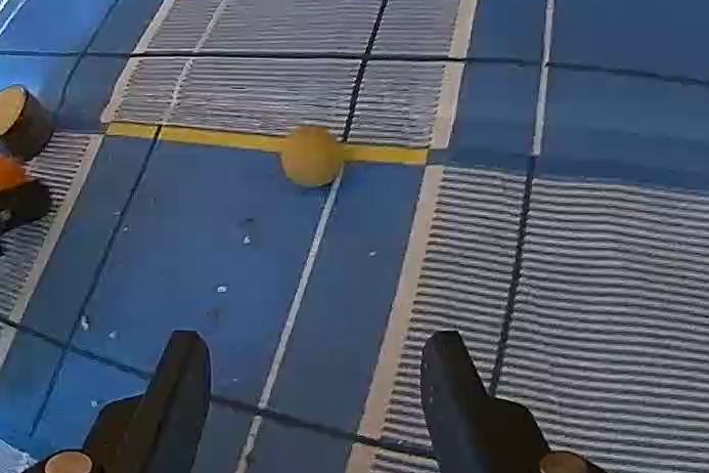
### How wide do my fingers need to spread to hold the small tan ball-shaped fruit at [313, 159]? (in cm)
2.4 centimeters

